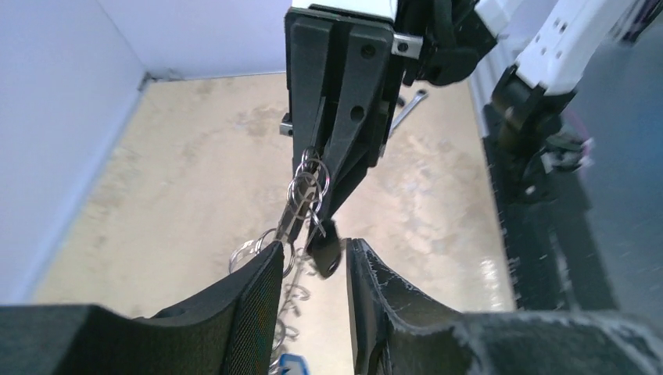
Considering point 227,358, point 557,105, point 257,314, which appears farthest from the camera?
point 557,105

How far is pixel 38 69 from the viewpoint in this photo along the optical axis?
1.864 ft

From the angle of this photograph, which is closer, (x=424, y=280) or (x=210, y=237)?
(x=424, y=280)

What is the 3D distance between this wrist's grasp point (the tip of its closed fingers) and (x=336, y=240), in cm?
5.7

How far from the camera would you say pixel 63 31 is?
2.013 ft

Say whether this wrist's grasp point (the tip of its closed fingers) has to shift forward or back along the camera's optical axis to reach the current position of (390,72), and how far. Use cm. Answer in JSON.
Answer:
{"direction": "forward", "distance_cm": 5.8}

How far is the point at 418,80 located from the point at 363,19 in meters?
0.126

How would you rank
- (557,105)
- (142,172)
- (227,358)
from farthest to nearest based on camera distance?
(142,172) → (557,105) → (227,358)

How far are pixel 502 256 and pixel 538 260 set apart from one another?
0.044 m

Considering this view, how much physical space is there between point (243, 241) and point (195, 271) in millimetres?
81

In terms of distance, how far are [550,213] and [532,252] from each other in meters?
0.069

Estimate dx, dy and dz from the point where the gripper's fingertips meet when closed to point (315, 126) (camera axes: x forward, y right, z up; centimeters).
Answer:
(4.1, -0.4, 6.0)

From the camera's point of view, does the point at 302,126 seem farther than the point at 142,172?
No

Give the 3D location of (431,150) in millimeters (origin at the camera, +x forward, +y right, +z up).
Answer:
(566, 160, 67)

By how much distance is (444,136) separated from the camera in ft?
1.902

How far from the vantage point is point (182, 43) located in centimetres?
75.2

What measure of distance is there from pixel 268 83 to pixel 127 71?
1.112ft

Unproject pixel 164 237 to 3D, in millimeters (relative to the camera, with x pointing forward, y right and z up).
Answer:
(542, -279, -77)

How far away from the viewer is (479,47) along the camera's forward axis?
287 millimetres

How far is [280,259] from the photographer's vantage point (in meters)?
0.130

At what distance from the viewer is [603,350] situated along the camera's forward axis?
1.26 inches

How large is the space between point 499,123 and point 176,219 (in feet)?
1.872

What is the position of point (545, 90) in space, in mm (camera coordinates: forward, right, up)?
(392, 245, 118)

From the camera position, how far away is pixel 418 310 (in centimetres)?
7.6

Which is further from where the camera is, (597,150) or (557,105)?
(597,150)

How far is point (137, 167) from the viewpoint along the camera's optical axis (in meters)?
0.638

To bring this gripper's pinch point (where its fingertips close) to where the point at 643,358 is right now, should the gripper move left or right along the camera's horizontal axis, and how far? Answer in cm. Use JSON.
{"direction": "right", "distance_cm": 3.7}
